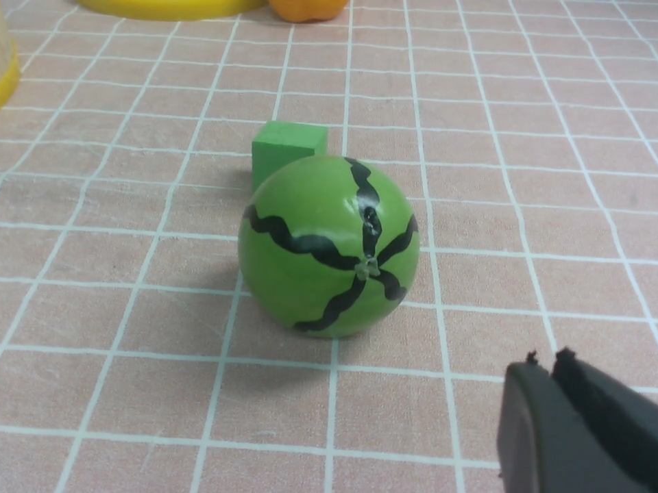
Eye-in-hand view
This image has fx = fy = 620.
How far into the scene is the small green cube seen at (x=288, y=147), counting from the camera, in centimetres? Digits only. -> 27.3
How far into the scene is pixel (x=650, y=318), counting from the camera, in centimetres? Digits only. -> 26.1
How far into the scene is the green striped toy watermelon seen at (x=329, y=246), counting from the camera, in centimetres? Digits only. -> 20.2
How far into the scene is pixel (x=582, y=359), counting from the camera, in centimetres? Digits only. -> 24.5
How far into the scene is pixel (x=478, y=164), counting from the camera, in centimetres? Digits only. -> 34.1
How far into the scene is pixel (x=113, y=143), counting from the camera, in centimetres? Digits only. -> 34.7
